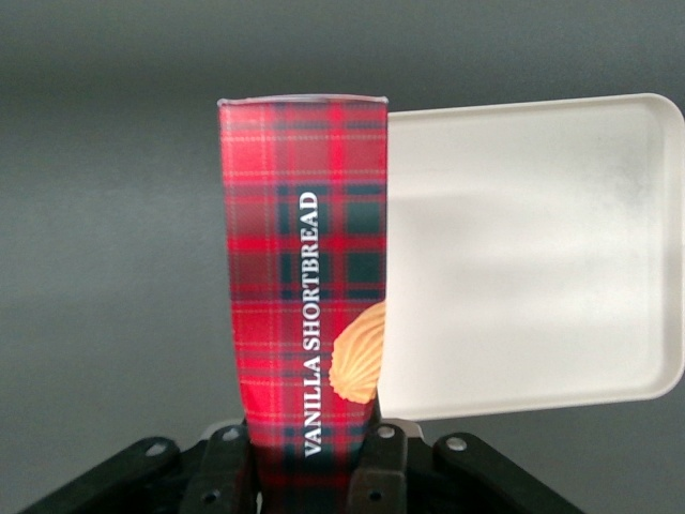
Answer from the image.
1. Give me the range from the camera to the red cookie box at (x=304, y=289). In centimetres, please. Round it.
10 cm
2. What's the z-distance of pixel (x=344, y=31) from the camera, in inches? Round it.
13 in
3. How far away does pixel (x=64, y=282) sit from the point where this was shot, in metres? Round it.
0.36 m
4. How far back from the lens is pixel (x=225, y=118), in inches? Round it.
4 in
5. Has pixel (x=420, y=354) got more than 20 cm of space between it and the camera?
yes
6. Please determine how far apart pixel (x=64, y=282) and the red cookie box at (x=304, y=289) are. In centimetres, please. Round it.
35 cm
